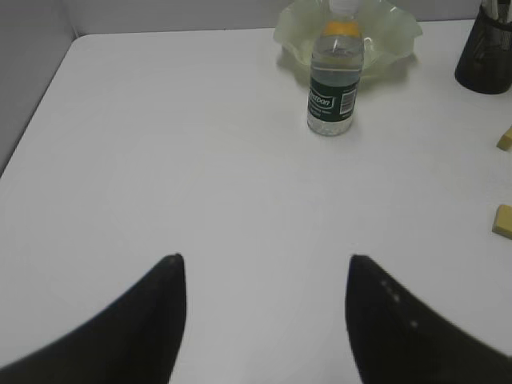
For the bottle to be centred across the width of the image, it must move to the left.
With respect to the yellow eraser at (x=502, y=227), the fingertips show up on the left side of the frame.
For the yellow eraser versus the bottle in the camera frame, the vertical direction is down.
